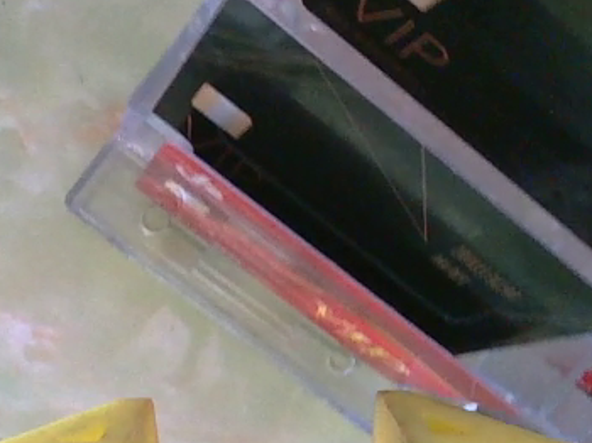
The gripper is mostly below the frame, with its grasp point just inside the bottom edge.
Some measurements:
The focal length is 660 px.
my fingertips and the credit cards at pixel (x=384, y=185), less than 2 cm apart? No.
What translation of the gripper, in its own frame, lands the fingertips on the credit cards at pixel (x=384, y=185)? 2.1 cm to the right, 2.1 cm up, 3.4 cm forward.
